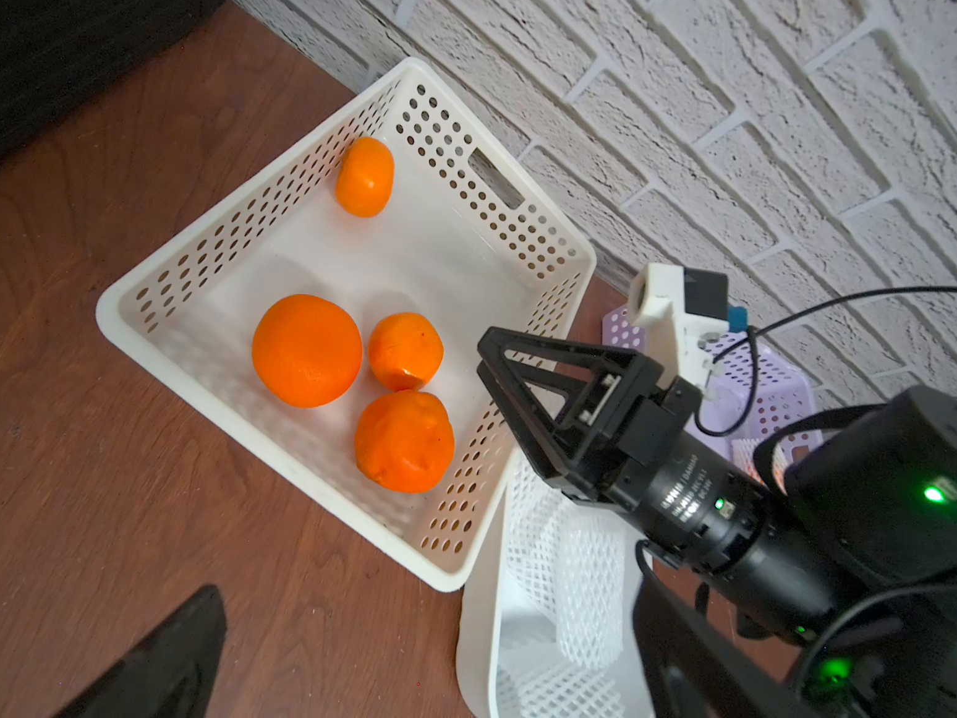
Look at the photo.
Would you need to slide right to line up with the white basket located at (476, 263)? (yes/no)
yes
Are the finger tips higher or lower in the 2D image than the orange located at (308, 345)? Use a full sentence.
In the 2D image, the finger tips appear lower than the orange located at (308, 345).
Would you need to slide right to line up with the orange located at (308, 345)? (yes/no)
no
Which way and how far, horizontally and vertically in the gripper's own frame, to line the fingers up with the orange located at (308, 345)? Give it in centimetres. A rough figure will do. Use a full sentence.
The sideways and vertical offset from the gripper's axis to the orange located at (308, 345) is 8 cm to the left and 3 cm down.
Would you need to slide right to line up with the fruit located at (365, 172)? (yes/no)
no
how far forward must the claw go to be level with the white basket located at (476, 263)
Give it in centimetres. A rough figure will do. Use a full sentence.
In the gripper's forward direction, the gap from the tips to the white basket located at (476, 263) measures 39 cm.
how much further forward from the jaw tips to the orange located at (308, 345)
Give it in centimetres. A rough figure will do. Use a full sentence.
For the fingertips to be even with the orange located at (308, 345), the arm must advance 19 cm.
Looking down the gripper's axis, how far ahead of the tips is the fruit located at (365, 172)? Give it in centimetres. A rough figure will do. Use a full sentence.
In the pointing direction, the distance still to close between the jaws and the fruit located at (365, 172) is 33 cm.
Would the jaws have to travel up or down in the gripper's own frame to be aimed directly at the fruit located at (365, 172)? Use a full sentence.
In the tool frame, the vertical direction toward the fruit located at (365, 172) is up.
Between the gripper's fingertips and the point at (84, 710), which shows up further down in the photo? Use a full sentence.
The point at (84, 710) is further down in the photo.
